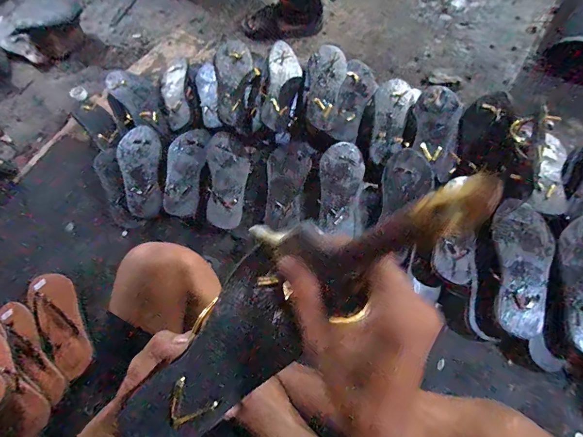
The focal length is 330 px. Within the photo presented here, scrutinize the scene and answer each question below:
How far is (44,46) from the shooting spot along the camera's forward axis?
42.81 inches

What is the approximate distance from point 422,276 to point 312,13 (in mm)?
900

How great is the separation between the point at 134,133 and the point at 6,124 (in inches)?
23.72

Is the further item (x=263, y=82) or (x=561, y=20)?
(x=561, y=20)

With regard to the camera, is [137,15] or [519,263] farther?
[137,15]

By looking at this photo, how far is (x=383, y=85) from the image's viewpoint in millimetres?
793

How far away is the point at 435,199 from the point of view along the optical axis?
64.3 centimetres

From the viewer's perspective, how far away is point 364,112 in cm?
76.2

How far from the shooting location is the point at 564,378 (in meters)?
0.514

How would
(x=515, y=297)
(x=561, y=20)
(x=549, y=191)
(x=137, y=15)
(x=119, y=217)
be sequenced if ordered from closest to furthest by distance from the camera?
1. (x=515, y=297)
2. (x=549, y=191)
3. (x=119, y=217)
4. (x=561, y=20)
5. (x=137, y=15)

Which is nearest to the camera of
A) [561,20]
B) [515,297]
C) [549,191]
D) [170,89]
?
[515,297]

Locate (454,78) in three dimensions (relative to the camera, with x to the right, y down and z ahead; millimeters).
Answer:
(445, -382, 904)

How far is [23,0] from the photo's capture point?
1223 millimetres

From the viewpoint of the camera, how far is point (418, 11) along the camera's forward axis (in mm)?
1079

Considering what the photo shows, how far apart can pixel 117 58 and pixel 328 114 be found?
0.812m

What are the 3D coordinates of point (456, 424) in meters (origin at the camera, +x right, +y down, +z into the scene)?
(0.192, 0.240, 0.386)

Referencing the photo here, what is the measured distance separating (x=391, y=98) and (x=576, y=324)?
0.556 metres

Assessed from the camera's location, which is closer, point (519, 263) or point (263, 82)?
point (519, 263)

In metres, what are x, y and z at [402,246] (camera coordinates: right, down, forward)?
(0.206, 0.053, 0.613)

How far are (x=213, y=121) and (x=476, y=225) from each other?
23.86 inches

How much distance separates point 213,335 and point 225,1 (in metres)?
1.141

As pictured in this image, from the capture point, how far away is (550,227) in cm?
58.9

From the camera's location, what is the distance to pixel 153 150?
2.516 ft
